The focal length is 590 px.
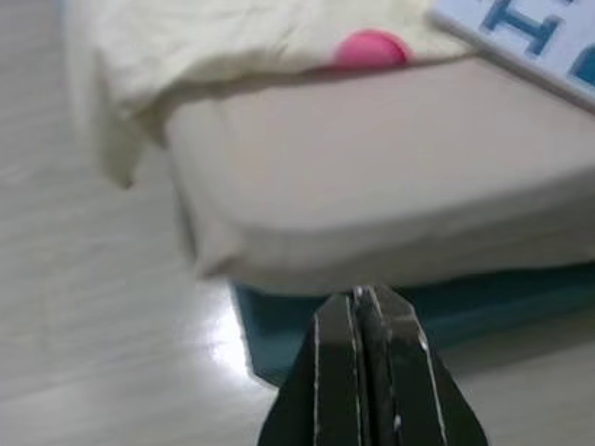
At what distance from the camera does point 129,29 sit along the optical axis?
0.399 metres

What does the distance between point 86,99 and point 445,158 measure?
10.97 inches

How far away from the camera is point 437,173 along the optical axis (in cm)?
35.8

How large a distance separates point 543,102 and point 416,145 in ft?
0.280

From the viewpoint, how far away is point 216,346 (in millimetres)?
755

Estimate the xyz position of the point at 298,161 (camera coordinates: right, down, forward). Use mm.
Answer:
(1, -38, 368)

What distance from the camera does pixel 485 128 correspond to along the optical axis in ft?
1.194

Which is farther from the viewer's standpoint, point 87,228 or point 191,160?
point 87,228

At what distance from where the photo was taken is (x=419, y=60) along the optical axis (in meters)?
0.380

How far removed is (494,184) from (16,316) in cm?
69.7

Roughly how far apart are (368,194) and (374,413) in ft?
0.944

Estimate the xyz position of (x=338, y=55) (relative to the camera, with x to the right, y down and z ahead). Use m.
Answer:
(0.026, -0.106, 0.376)

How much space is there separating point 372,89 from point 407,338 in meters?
0.316

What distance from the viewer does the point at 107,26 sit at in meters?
0.410

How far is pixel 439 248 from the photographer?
38.4 cm

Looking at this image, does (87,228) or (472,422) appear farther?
(87,228)

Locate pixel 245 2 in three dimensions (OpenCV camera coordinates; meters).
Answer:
(-0.033, -0.140, 0.379)

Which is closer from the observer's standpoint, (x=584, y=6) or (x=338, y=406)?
(x=338, y=406)

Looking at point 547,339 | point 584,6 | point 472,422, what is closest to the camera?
point 472,422

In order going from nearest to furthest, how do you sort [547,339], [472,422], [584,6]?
[472,422] < [584,6] < [547,339]

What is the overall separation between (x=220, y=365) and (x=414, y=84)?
0.484 meters

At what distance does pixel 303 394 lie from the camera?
3.05 inches

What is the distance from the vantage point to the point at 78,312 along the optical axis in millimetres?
802
